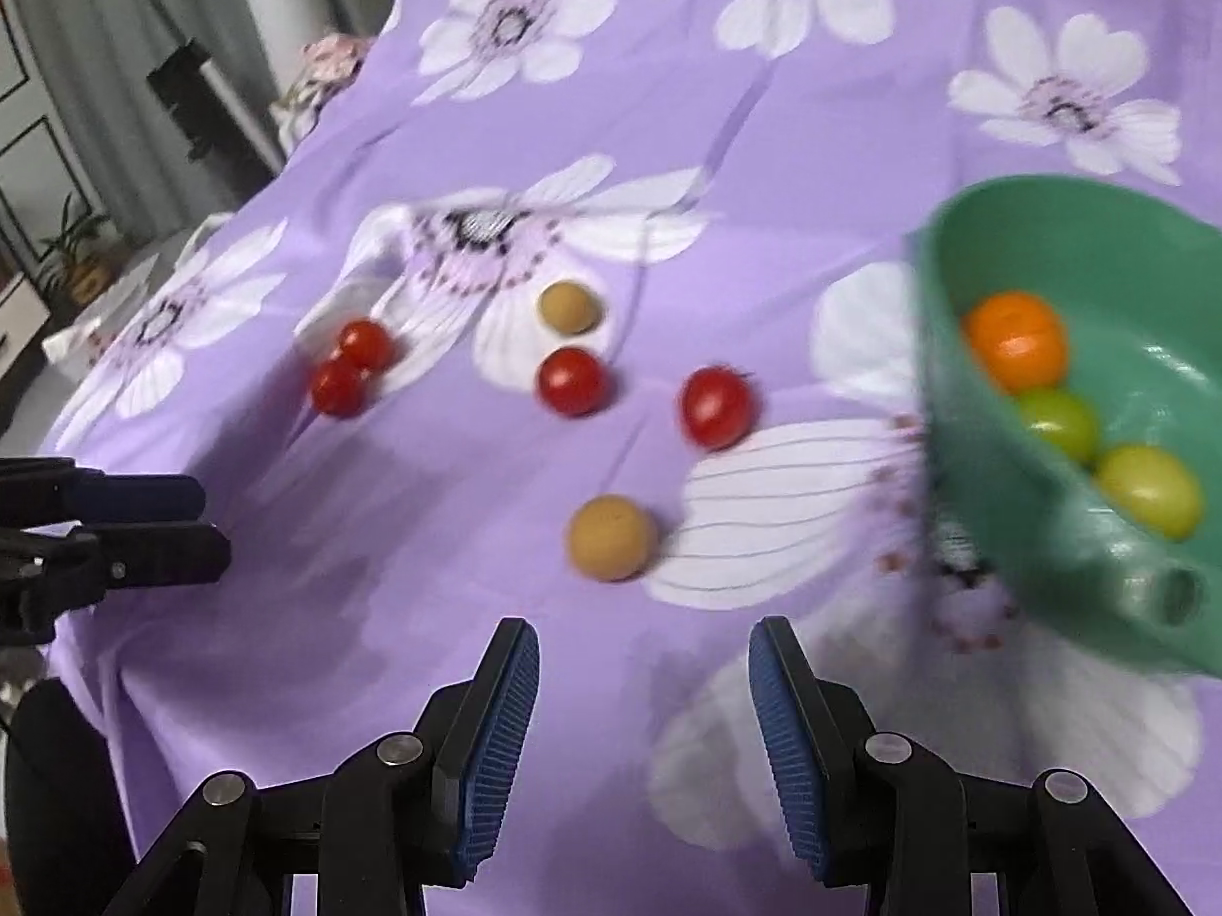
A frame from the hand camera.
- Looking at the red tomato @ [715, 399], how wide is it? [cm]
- roughly 2.7 cm
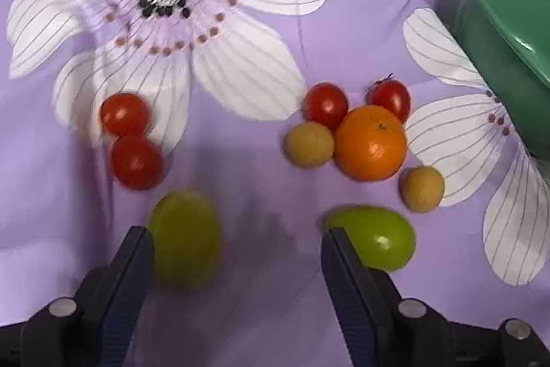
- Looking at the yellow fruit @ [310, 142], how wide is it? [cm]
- roughly 2.7 cm
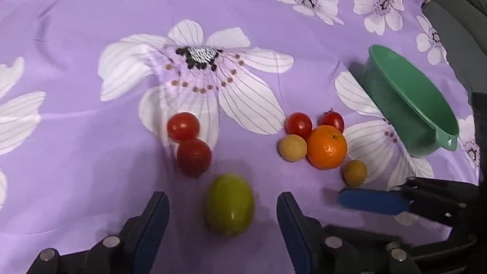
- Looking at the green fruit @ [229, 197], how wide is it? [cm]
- roughly 3.4 cm
